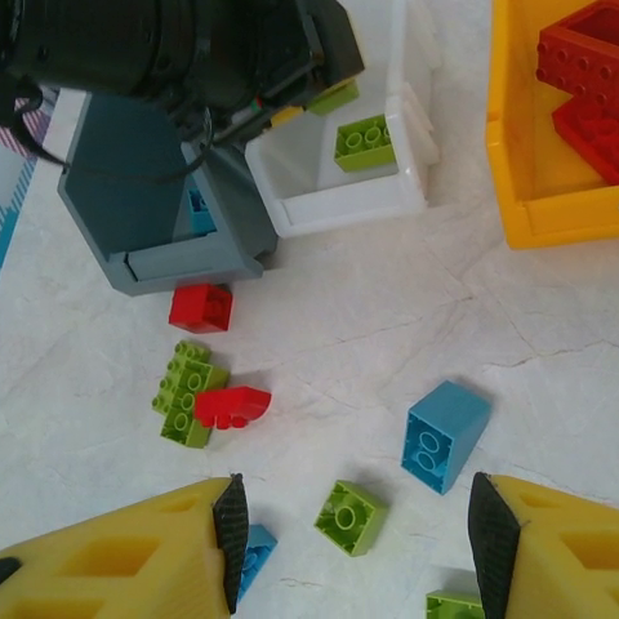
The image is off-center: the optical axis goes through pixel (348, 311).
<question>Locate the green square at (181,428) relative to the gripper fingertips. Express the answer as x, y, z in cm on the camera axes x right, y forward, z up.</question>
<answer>(-13.0, 29.7, -5.5)</answer>
